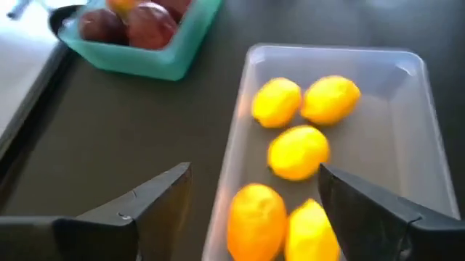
Is the horizontal gap from the dark red apple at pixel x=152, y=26 to the right edge bigger than half the image width? yes
Which side of the yellow lemon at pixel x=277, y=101, right or left in the camera view, faces away from the dark red apple? right
